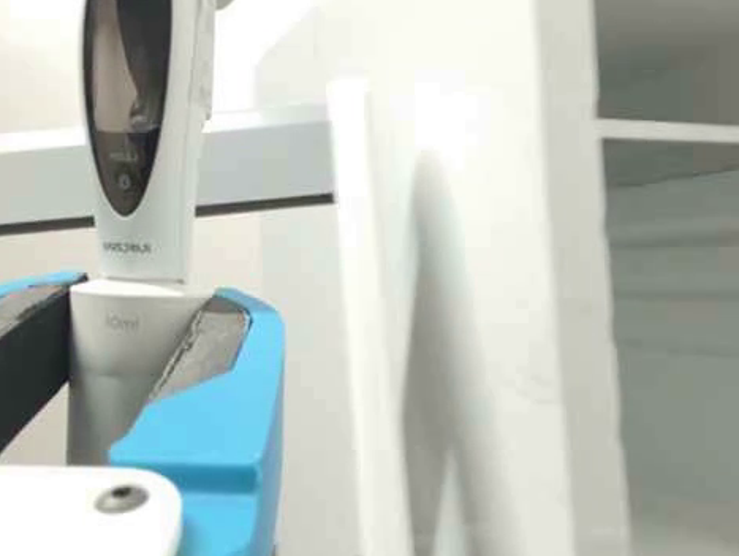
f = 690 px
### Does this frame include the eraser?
Nope.

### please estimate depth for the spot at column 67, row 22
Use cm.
102.0

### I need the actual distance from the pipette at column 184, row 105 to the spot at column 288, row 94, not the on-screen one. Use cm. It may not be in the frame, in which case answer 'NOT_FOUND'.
42.4

